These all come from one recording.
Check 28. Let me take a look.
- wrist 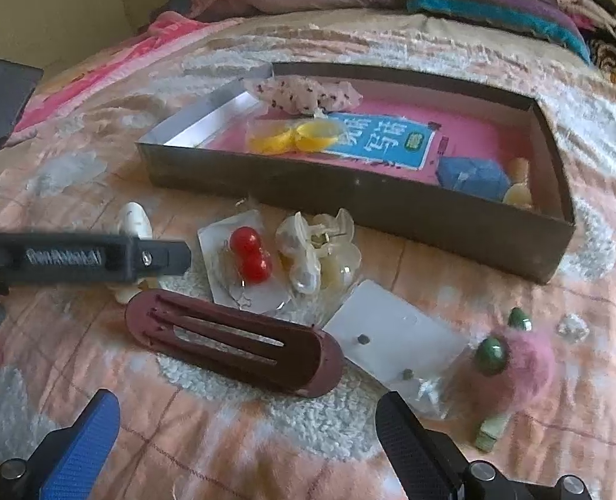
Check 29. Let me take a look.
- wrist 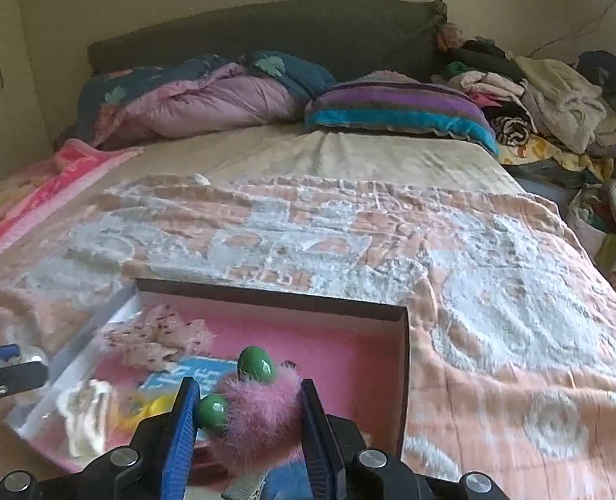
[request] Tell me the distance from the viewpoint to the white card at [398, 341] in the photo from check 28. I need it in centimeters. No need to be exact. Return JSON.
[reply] {"estimate_cm": 16}
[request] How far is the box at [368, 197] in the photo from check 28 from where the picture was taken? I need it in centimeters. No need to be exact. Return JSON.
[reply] {"estimate_cm": 20}
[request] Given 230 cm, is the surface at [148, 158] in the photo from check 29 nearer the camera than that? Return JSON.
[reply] {"estimate": true}
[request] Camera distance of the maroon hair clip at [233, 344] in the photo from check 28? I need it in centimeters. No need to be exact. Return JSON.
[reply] {"estimate_cm": 16}
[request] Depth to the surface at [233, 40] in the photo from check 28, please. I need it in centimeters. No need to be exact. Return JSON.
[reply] {"estimate_cm": 67}
